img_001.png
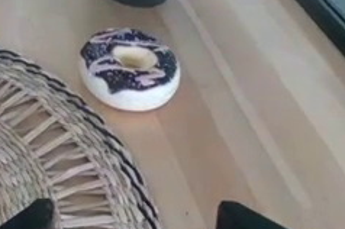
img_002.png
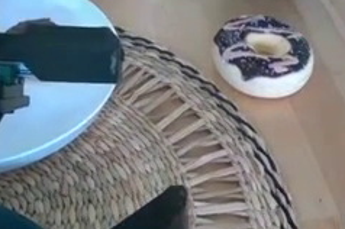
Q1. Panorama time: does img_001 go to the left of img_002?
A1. no

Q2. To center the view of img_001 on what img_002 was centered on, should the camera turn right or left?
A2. left

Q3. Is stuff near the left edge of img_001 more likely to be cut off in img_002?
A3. no

